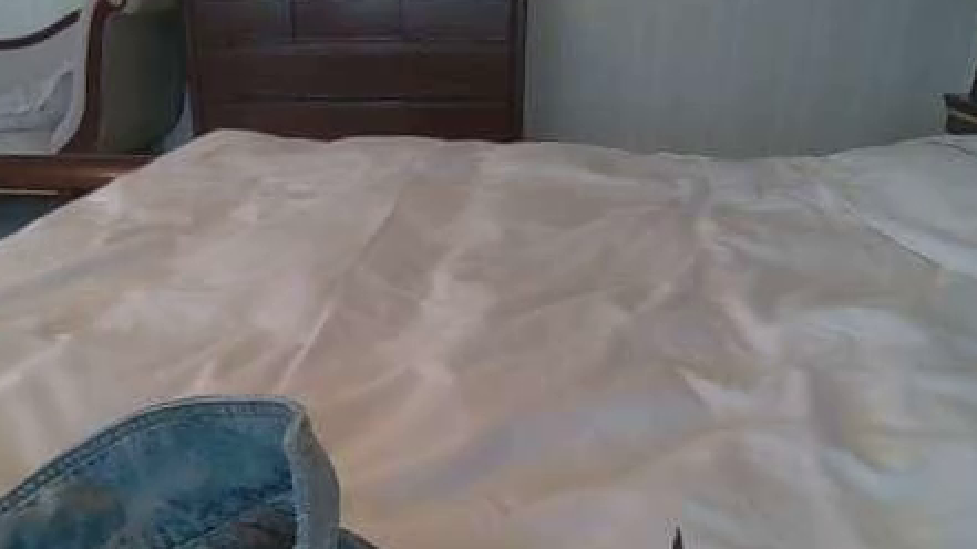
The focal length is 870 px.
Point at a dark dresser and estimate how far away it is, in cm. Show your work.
Location: (351, 49)
Edge pixels: (184, 47), (523, 51)
Size in the image = √((523 − 184)² + (51 − 47)²) = 339 px
Real size ≈ 113.9 cm
Distance from the camera = focal length × real size ÷ size in the image = 870 × 113.9 ÷ 339 = 292.3 cm
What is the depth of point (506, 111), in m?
2.861
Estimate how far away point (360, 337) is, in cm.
72.7
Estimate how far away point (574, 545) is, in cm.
49.3
